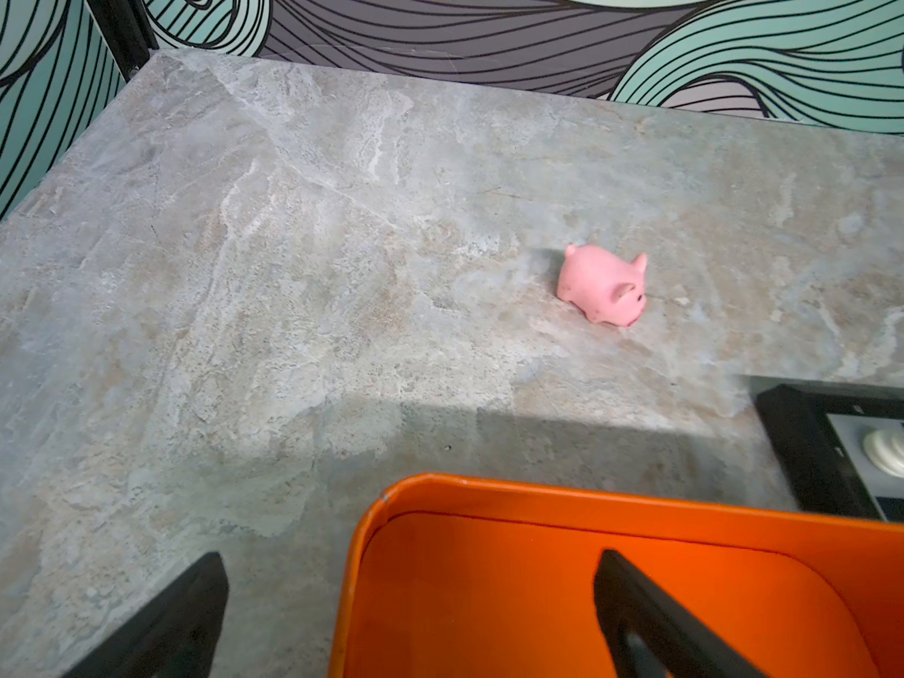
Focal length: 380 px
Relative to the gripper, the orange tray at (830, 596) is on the right.
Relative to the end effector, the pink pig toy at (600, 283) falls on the right.
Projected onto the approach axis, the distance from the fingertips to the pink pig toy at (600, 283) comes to 122mm.
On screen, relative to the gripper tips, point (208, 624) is lower.
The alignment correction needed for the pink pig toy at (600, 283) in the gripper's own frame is 97mm to the right and 29mm up.
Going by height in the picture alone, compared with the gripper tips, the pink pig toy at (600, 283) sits higher.
